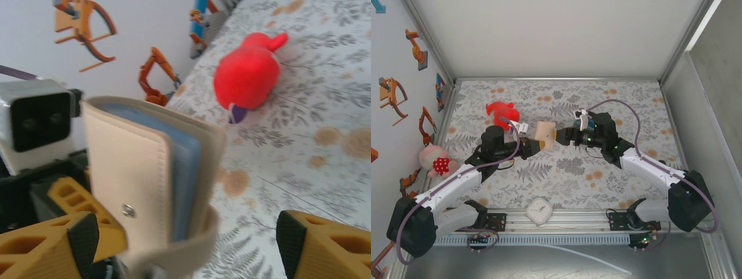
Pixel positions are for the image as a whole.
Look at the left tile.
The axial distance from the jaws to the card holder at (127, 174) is 2 cm.
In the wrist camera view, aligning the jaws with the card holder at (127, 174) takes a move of 3 cm left and 1 cm up.
